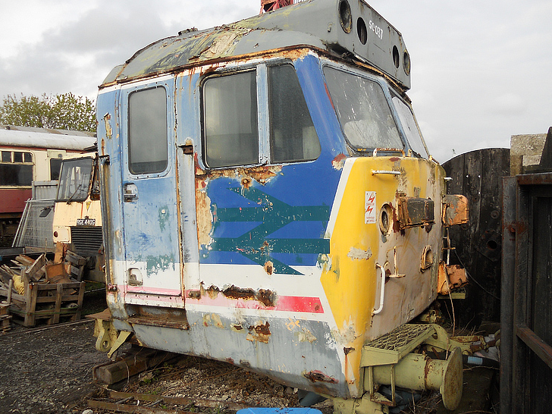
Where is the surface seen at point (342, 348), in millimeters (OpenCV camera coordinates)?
(455, 970, 3119)

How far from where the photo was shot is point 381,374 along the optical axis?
3.22 meters

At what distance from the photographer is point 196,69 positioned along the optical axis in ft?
12.2

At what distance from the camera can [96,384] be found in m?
4.44

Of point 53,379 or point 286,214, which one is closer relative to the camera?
point 286,214

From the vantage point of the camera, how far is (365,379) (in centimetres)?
321

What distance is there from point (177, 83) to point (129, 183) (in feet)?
3.32

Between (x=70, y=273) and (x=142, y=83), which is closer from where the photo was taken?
(x=142, y=83)

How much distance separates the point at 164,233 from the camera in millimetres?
3896

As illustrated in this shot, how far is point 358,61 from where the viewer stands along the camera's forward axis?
3.79 m

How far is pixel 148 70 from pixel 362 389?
3172 millimetres

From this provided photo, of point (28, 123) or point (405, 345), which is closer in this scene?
point (405, 345)

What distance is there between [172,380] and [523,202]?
3.70 meters

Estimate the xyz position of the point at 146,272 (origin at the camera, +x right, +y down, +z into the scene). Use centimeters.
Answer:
(-114, 58, 403)

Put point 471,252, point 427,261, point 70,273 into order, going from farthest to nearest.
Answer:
1. point 70,273
2. point 471,252
3. point 427,261

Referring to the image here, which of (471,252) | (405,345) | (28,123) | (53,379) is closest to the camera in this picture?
(405,345)

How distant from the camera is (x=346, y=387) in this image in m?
3.16

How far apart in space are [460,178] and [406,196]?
277cm

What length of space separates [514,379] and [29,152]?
44.8ft

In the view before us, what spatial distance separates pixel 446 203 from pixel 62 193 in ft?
24.1

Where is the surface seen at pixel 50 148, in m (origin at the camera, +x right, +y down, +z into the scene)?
(-6.55, -1.68, 13.35)

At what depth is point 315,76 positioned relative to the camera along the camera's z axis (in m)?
3.25

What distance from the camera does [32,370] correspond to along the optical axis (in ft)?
16.9
